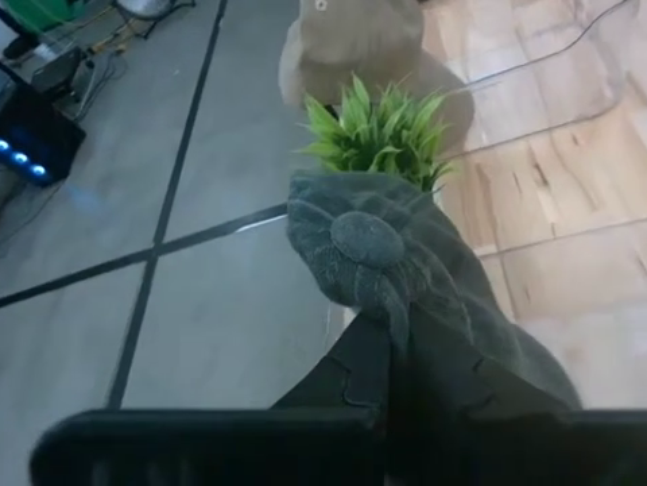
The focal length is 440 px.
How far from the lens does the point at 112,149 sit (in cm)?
308.5

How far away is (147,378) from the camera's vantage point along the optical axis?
68.29 inches

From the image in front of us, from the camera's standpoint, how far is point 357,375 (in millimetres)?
67

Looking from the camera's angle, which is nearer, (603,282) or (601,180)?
(603,282)

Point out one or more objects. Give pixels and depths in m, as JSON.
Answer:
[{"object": "top button", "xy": [365, 242], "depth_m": 0.105}]

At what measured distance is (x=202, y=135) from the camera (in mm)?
2594

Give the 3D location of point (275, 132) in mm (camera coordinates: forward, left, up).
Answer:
(2248, 239, 558)

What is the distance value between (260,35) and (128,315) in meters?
2.01

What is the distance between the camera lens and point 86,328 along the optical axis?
209.8cm

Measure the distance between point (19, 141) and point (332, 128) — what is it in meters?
3.44

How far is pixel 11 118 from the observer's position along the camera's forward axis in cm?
301.7

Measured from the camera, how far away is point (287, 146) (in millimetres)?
2138

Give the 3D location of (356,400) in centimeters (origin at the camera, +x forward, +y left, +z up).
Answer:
(6.0, -0.5, -2.2)

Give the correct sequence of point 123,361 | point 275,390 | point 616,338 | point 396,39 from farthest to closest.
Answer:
point 123,361 → point 275,390 → point 396,39 → point 616,338

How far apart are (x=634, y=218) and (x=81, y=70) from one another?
179.88 inches

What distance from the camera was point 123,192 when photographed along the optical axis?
267.0 cm

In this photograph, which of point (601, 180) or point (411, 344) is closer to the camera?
point (411, 344)

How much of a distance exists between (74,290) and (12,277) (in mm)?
710
